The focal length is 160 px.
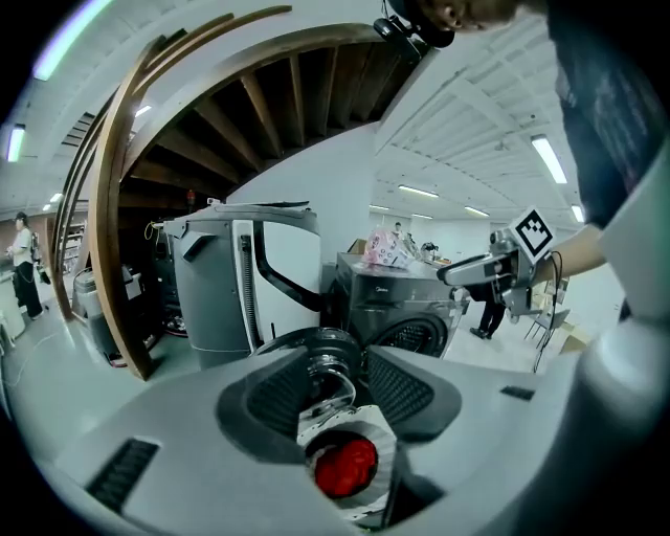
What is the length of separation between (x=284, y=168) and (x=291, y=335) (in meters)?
1.838

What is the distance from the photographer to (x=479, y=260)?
0.184 metres

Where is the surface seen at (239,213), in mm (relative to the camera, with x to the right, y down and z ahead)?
(-369, -211, 527)

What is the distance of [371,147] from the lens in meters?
1.692

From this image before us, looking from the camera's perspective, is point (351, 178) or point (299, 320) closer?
point (299, 320)

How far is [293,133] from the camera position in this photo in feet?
4.051

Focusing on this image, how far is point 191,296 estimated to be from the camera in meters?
0.514

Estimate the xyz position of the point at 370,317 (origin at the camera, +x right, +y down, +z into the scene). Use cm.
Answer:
(13.2, 19.3, 59.3)

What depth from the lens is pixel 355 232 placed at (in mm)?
1970

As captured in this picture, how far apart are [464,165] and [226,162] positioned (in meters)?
3.678

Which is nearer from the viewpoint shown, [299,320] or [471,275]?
[471,275]

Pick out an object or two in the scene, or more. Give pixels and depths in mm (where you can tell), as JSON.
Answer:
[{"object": "basket", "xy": [367, 432]}, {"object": "red clothes", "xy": [345, 468]}, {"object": "washing machine", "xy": [403, 304], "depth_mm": 587}, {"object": "open door", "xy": [326, 350], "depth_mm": 455}, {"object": "tall grey-and-white appliance", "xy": [237, 283], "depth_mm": 555}]

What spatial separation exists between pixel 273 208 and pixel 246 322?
1.616ft

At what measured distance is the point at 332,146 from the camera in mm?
1593

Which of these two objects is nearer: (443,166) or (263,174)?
(263,174)

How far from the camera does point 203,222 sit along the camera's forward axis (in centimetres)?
47.0

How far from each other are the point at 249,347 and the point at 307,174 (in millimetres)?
1776

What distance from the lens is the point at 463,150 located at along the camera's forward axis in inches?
68.09
